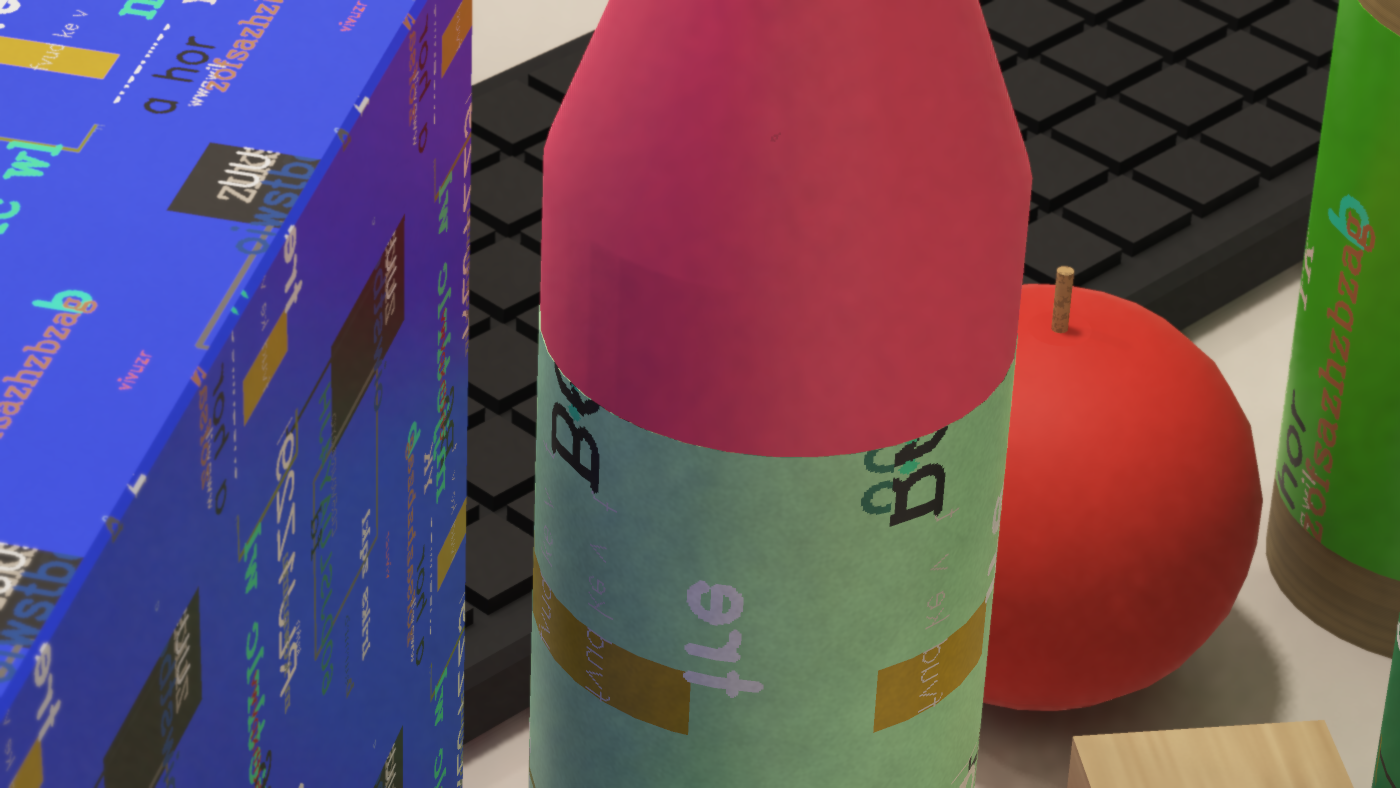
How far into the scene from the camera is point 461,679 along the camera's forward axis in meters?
0.543

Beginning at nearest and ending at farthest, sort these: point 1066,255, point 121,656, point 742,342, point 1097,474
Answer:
point 121,656 → point 742,342 → point 1097,474 → point 1066,255

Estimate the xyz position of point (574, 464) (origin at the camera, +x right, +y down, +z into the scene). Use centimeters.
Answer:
(-1.6, 0.9, 54.6)

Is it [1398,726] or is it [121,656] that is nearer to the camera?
[121,656]

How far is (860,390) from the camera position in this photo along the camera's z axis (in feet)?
1.723

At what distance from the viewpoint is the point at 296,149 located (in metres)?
0.443

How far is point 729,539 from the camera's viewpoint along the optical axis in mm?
536

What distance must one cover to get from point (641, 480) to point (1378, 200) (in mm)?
164

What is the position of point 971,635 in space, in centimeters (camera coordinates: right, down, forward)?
(3.5, 3.1, 56.4)

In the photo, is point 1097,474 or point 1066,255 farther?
point 1066,255

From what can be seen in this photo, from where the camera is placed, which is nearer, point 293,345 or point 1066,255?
point 293,345

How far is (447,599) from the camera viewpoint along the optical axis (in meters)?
0.528

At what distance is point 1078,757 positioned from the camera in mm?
611

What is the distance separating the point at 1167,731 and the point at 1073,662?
1.40 inches

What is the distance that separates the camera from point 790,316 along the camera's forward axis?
1.699 ft

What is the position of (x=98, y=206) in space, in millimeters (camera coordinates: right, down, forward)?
(-59, -18, 432)

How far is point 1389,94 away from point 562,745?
16.6 centimetres

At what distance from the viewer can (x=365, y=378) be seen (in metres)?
0.470

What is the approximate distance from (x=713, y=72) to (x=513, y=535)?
18.1 cm

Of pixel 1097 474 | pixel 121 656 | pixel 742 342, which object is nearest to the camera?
pixel 121 656

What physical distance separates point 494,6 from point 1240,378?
0.589 feet

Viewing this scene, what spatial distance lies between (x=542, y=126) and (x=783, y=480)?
26.2 centimetres

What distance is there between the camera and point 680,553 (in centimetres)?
54.0
